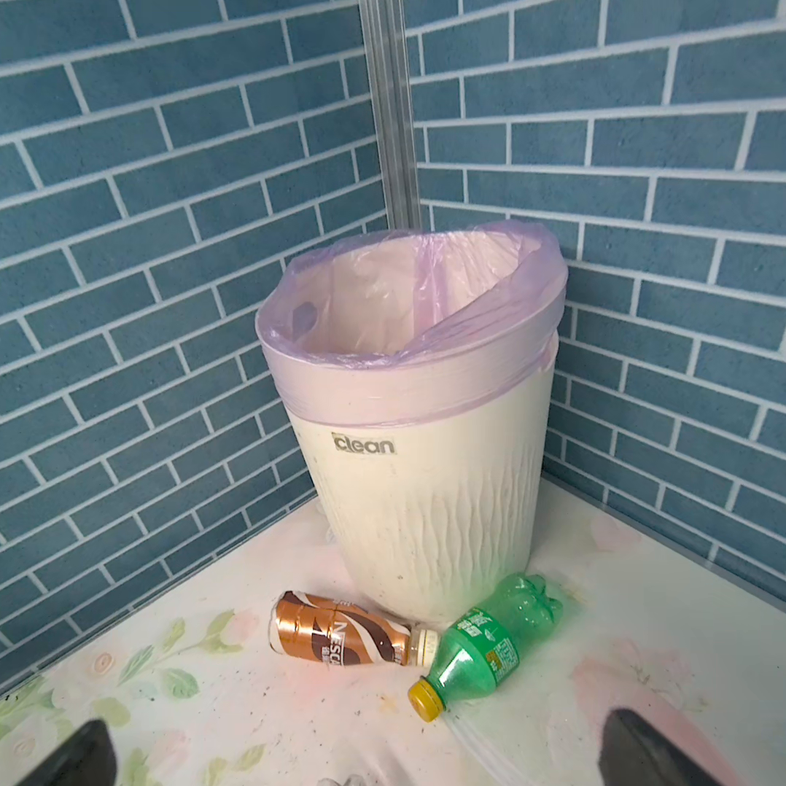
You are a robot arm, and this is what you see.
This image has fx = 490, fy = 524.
Operator: If the green bottle at 488,639 tows the brown Nescafe bottle at 322,630 behind it, which way is the pair heading in the image, right or left?
Robot: right
Operator: If a laser dot intended for the green bottle at 488,639 fell on the brown Nescafe bottle at 322,630, would the dot be off to the left or right of where it should be?
Robot: left
